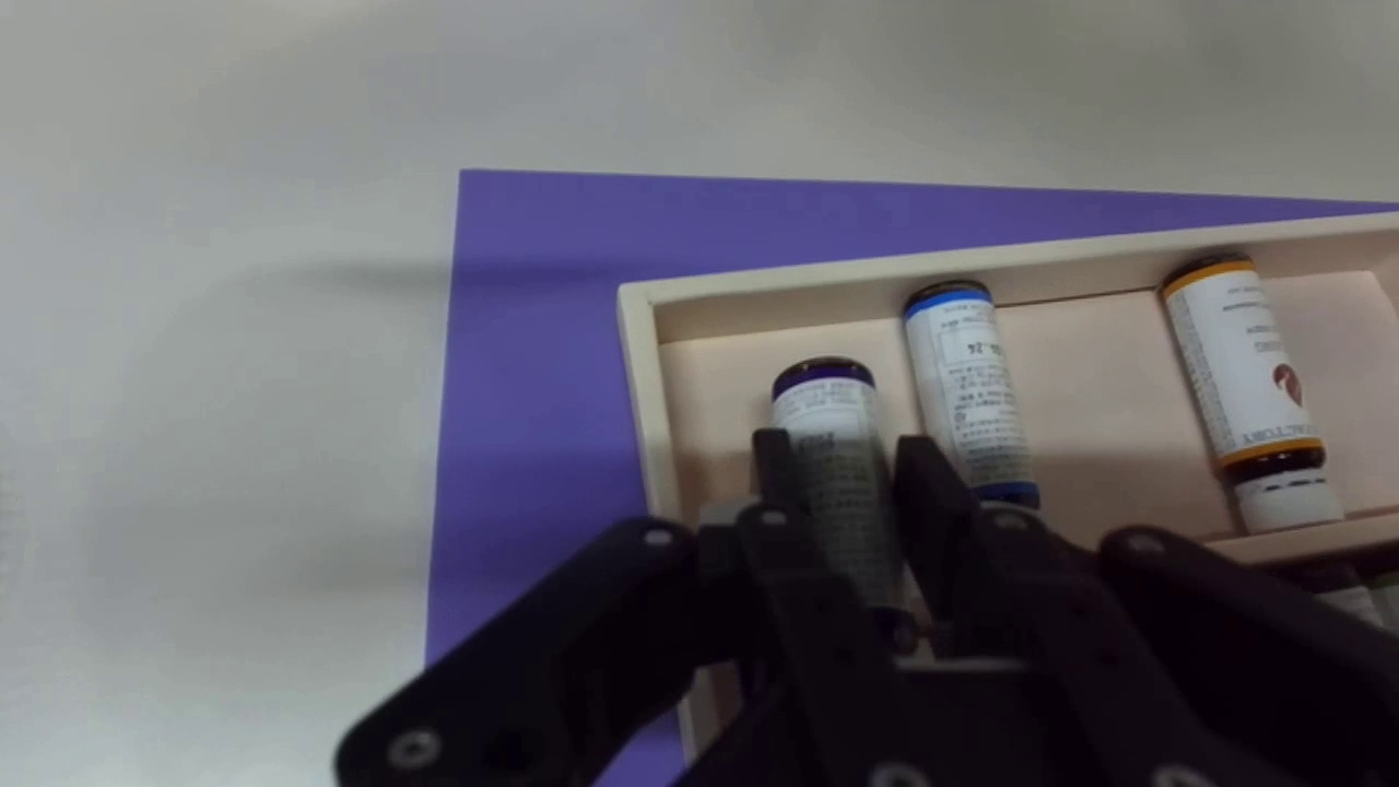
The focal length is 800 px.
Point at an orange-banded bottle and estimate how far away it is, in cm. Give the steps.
Pixel: (1246, 366)
Opposite edges: (1204, 259), (1293, 528)
Apparent size = sqrt((1293 - 1204)**2 + (528 - 259)**2) = 283 px
Physical size ~ 7.7 cm
Depth = focal length * physical size / apparent size = 800 * 7.7 / 283 = 21.8 cm
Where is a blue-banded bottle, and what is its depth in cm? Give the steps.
Pixel: (967, 384)
Opposite edges: (922, 412), (1014, 390)
Apparent size = sqrt((1014 - 922)**2 + (412 - 390)**2) = 95 px
Physical size ~ 2.3 cm
Depth = focal length * physical size / apparent size = 800 * 2.3 / 95 = 19.4 cm
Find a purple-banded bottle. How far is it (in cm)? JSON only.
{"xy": [836, 482], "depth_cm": 17.1}
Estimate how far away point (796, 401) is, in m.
0.184
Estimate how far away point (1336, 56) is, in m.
0.310
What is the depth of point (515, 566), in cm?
19.6
